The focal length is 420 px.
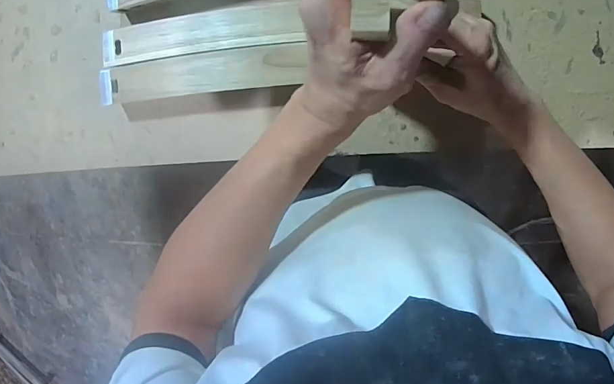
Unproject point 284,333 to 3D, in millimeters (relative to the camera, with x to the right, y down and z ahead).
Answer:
(-17, 92, 261)

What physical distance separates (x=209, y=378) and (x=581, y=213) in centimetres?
33.8

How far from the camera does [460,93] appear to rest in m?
0.321

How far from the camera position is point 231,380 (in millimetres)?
231

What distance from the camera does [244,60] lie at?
0.438 meters

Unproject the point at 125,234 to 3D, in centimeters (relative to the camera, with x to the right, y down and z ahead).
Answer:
(-73.9, 17.1, 154.7)

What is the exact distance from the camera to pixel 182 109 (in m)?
0.512

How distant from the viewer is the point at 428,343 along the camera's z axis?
228 millimetres

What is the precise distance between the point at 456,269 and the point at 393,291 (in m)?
0.049

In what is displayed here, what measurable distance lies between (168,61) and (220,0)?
0.313ft

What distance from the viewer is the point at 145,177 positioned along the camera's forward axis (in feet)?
4.653

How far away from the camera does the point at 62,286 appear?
1.721 metres

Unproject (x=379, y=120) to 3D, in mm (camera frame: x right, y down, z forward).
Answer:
(84, -84, 475)

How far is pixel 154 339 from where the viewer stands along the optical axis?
1.010ft

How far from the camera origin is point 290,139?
0.294m

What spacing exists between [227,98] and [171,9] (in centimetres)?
13.6
